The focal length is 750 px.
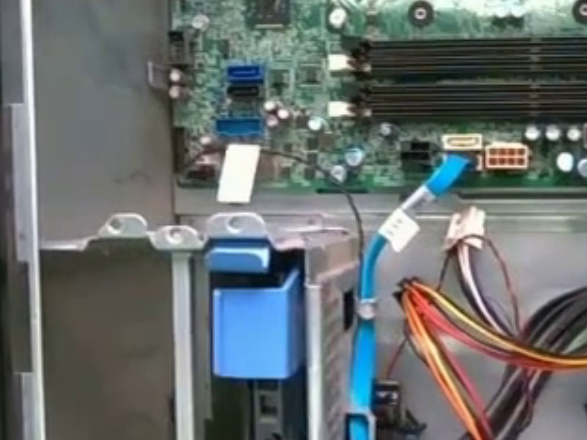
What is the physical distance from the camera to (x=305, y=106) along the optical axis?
13.98 inches

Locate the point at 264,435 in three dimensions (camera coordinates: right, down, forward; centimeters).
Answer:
(-0.8, 6.4, 22.2)

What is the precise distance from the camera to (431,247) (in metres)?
0.352

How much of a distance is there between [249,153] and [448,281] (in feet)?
0.379

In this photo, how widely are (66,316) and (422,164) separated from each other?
0.539 ft

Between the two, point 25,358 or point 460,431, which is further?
point 460,431

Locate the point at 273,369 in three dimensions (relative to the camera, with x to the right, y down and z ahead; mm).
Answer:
(-5, 43, 217)

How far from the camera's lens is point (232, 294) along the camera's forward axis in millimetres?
218

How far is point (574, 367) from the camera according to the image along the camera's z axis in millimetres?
278

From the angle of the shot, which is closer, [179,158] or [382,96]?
[382,96]

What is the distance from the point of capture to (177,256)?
0.740ft

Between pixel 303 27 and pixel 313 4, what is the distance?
1.1 centimetres

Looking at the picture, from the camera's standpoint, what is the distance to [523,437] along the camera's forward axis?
13.70 inches

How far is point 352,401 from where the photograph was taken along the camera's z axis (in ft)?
0.923

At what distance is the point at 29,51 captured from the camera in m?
0.222

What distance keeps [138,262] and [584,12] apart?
0.753 ft

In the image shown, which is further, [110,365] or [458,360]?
[458,360]
